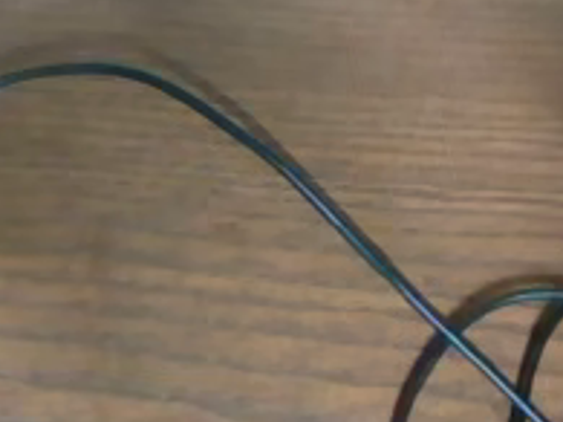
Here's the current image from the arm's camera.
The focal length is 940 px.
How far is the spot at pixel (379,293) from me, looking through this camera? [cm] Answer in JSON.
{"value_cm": 36.7}

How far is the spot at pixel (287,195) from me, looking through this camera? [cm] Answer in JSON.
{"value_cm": 36.9}

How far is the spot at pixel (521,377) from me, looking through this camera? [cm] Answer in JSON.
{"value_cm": 37.0}

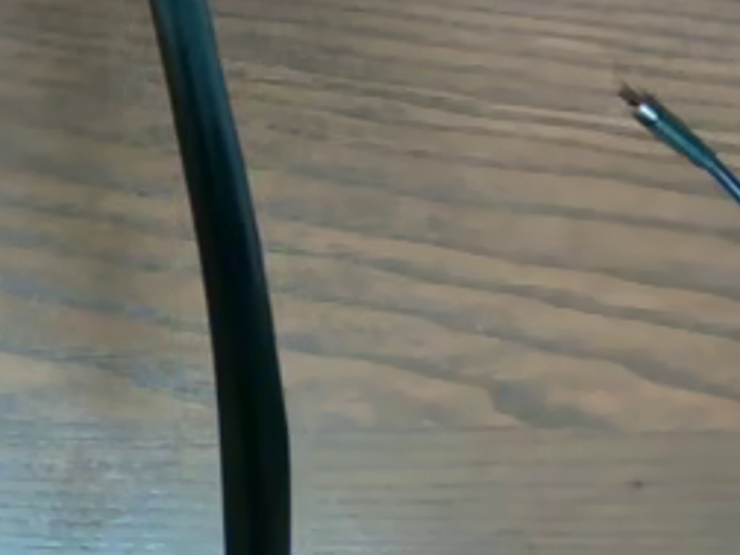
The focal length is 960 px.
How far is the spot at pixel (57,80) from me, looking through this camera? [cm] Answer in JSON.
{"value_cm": 24.8}

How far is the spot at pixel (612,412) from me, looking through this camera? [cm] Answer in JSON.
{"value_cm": 29.8}

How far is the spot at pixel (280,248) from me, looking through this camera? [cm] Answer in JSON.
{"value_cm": 26.7}

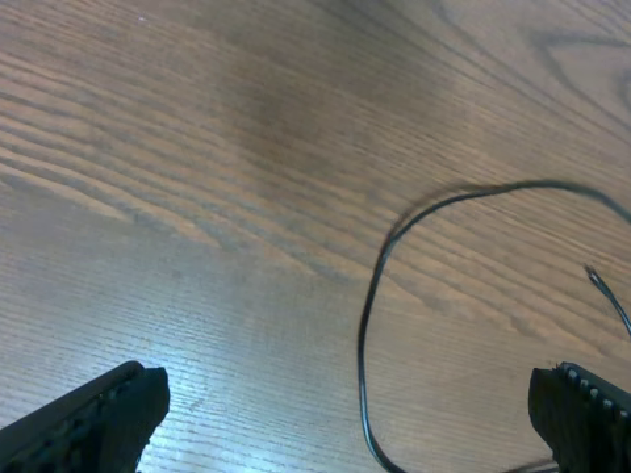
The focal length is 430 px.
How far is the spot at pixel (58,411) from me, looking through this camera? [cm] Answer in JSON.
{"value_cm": 7.4}

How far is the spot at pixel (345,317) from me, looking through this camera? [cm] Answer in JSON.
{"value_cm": 32.2}

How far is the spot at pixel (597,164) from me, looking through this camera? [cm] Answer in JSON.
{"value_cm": 36.4}

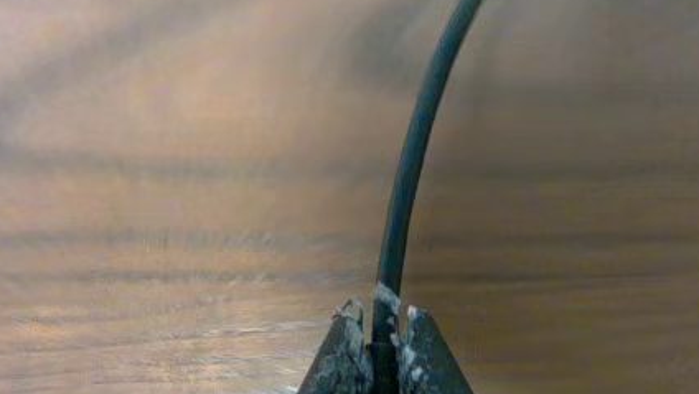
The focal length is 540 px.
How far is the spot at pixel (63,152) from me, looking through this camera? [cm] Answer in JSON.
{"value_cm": 18.2}

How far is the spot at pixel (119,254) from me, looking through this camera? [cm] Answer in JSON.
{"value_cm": 17.1}

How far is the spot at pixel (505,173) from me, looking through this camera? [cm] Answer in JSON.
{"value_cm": 15.2}

